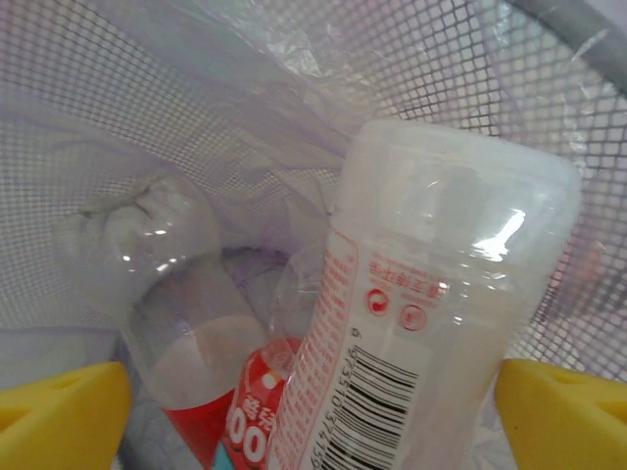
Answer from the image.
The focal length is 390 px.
[INFO] pre-approach TCP alignment for the bottle at pixel x=452, y=220 (mm): 28 right, 41 up
